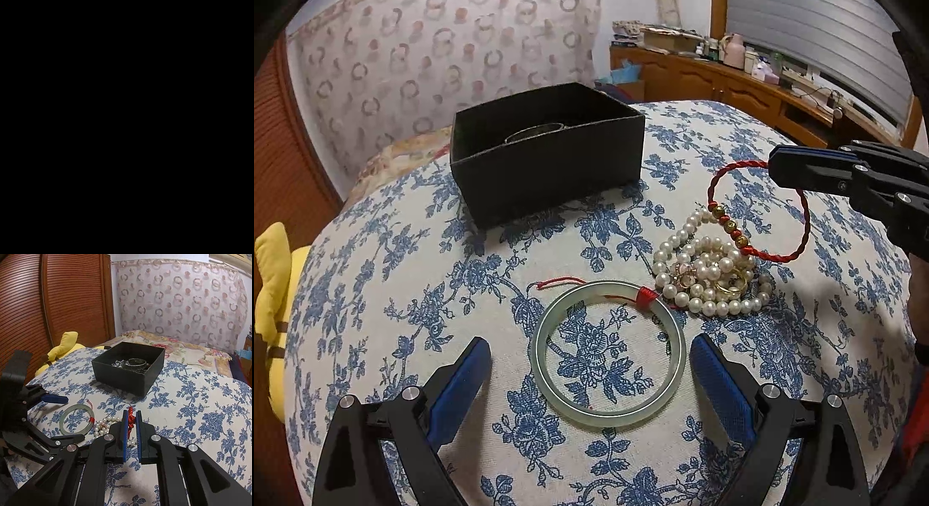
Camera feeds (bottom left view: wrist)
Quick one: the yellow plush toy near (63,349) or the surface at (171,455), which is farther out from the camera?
yellow plush toy near (63,349)
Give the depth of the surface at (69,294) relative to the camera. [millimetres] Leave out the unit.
747
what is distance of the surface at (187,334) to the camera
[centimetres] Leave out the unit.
172.3
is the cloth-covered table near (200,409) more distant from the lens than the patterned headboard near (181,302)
No
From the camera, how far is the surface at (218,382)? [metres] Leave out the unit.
0.243
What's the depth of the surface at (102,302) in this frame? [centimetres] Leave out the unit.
112.4
